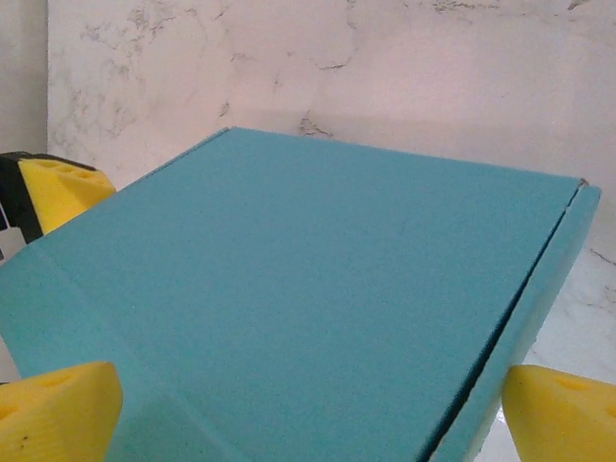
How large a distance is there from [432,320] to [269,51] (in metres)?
0.221

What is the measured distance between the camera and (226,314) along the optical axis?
0.115 m

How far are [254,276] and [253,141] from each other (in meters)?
0.113

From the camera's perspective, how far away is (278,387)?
3.60 inches

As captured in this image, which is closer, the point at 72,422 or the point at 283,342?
the point at 72,422

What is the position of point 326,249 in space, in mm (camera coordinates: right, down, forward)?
(6, 6, 129)

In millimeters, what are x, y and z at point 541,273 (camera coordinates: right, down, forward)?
(63, 11, 103)

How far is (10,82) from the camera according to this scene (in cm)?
60.4

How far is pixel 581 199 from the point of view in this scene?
12.3 centimetres

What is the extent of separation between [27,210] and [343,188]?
0.629 ft

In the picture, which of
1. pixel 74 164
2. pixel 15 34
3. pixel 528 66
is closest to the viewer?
pixel 528 66

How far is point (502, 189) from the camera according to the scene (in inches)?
5.39

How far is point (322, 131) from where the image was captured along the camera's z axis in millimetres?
230

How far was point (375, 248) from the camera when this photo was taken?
0.125m

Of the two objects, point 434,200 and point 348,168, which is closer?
point 434,200

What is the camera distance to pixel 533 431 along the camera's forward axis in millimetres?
81

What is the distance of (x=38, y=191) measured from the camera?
0.220 m

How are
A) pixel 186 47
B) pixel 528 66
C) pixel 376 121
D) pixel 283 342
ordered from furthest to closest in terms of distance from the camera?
pixel 186 47
pixel 376 121
pixel 528 66
pixel 283 342

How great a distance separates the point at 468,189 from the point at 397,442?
0.313 ft

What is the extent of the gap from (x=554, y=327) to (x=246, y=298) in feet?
0.405

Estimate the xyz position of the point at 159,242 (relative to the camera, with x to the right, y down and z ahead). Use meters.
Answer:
(-0.060, 0.005, 0.155)

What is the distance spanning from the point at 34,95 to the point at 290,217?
0.683 meters

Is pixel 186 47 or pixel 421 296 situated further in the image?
pixel 186 47
